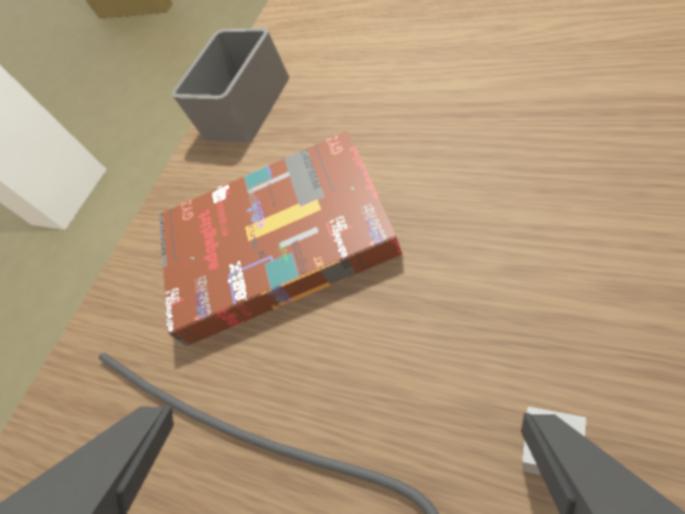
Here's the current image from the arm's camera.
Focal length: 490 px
* **nearest to cam (the bin @ (244,92)|the book @ (271,239)):** The book.
* **deeper of point (80,50) and point (540,353):** Point (80,50).
* **point (126,34) camera range:** 241.5cm.
* **farther item, point (33,403) vs point (74,99):** Point (74,99).
